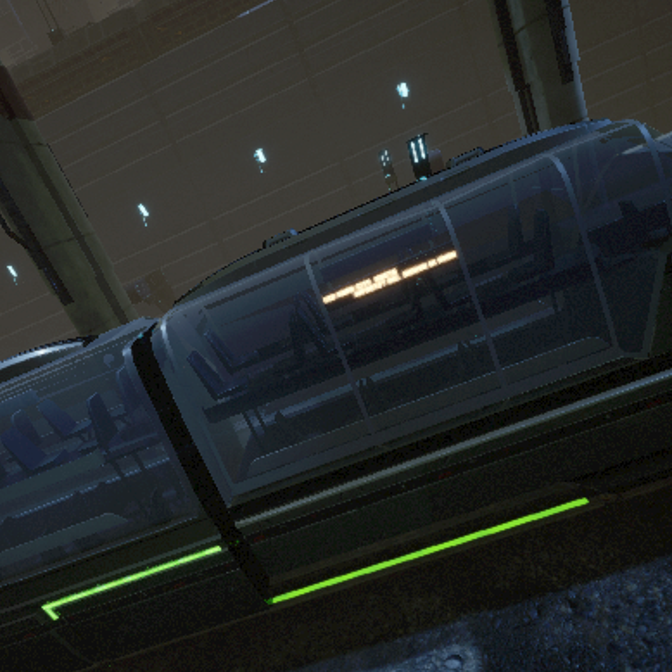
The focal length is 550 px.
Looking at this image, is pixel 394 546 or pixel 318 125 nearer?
pixel 394 546

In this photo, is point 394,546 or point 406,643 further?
point 394,546

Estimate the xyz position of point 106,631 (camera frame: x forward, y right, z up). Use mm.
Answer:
(8613, -3867, -4973)

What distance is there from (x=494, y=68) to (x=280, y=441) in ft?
62.1

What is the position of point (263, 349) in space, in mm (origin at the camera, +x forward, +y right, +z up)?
(9830, -1296, -303)

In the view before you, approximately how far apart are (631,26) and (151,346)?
916 inches

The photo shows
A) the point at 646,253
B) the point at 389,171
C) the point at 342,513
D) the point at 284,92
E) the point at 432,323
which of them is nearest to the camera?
the point at 432,323

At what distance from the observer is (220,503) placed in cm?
848

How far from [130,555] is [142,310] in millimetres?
18512

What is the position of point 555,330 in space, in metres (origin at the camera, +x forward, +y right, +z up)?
(9.87, 3.84, 0.02)

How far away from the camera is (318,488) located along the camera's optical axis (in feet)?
25.5

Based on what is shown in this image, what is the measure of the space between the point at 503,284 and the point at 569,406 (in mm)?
2319

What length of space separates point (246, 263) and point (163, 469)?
491cm

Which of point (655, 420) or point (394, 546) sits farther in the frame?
point (394, 546)

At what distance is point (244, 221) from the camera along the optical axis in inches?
955

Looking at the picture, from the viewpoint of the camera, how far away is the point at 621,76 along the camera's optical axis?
22983mm

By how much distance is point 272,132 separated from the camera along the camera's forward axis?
23567mm

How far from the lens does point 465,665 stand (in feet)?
24.3

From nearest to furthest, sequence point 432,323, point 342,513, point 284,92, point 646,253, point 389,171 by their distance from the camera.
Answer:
point 432,323 < point 342,513 < point 646,253 < point 389,171 < point 284,92

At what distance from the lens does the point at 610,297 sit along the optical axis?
962 centimetres

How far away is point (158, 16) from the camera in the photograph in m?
22.8

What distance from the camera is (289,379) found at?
759cm

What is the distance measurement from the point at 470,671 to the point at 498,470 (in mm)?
2879
